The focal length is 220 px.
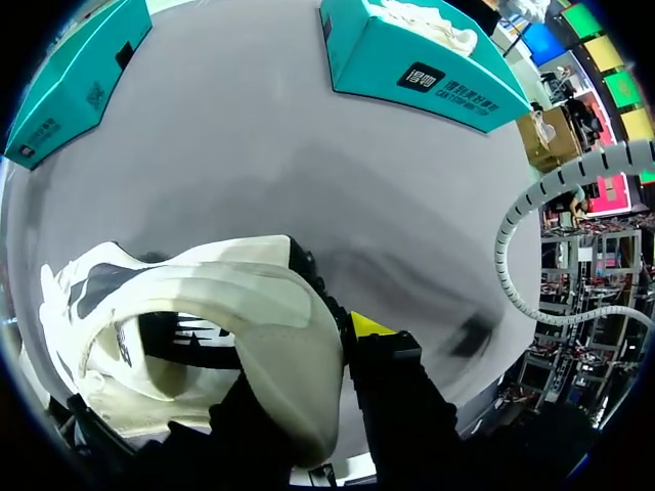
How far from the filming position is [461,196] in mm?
315

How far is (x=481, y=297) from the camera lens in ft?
1.048

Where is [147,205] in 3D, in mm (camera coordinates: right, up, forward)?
(-223, 37, 191)

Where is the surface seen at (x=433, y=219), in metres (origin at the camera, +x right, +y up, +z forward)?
(0.148, 0.023, 0.293)

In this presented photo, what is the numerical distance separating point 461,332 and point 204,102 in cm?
53.5

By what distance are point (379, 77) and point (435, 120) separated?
0.478ft

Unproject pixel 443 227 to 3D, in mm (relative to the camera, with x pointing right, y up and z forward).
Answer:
(169, 12, 298)

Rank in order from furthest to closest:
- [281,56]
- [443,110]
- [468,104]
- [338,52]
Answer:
[443,110], [468,104], [281,56], [338,52]

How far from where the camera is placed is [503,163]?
37.3cm

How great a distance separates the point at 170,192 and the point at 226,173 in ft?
0.248

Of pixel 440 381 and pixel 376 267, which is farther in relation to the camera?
pixel 440 381

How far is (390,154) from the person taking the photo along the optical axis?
0.280 meters

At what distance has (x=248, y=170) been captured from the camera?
22.9 cm

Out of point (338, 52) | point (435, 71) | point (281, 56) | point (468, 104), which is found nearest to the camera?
point (435, 71)

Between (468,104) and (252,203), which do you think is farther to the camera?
(468,104)

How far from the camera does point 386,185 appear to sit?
0.275m

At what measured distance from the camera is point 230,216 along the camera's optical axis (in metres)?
0.221

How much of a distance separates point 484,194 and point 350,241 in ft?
0.967

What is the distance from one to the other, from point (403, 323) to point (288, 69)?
1.326ft

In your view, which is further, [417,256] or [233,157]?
[417,256]

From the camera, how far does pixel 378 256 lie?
26.5 centimetres

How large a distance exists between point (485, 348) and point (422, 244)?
0.300 metres

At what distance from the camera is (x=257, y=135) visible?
0.233 m
